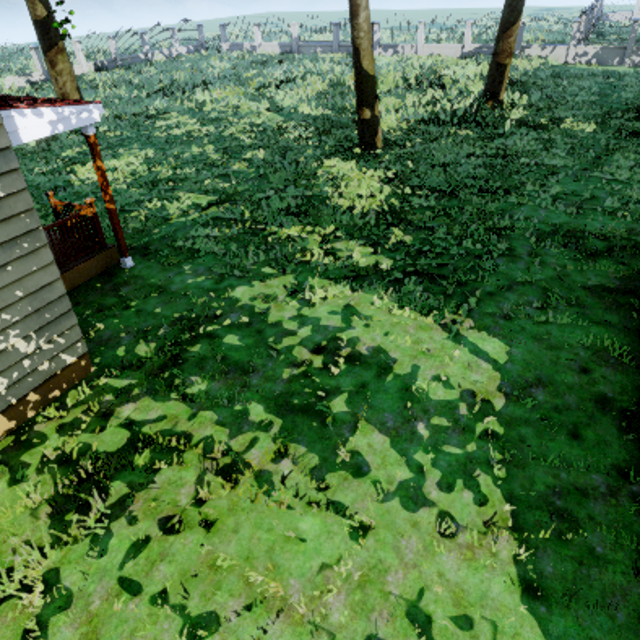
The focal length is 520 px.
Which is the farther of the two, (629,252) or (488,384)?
(629,252)

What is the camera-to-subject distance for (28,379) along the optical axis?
7099mm

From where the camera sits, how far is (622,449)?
619 centimetres

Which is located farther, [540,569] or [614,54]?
[614,54]

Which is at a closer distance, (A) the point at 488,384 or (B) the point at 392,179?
(A) the point at 488,384

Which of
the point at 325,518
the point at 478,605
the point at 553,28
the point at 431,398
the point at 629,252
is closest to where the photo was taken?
the point at 478,605

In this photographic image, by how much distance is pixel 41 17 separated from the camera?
883 inches

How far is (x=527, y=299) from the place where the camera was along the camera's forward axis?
9.15 metres

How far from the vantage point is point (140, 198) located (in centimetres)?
1446

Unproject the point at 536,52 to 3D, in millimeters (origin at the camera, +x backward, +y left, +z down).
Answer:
(-32616, -13738, -16874)

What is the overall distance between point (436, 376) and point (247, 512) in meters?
3.34

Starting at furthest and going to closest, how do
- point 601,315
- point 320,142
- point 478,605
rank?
point 320,142
point 601,315
point 478,605

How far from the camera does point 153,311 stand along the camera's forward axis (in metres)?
9.49

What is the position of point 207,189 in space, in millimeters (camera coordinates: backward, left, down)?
(-15008, 3207, -3746)

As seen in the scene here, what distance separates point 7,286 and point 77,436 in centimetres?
209

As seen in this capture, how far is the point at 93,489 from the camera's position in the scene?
19.2ft

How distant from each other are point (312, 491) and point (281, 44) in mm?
41232

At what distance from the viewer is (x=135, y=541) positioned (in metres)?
5.54

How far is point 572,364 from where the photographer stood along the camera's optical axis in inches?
298

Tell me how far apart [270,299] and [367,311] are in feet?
5.95

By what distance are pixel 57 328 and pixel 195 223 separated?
20.1 feet

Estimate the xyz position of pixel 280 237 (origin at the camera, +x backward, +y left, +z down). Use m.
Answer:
(-11.91, 0.89, -1.87)

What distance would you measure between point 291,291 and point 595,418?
17.9 ft
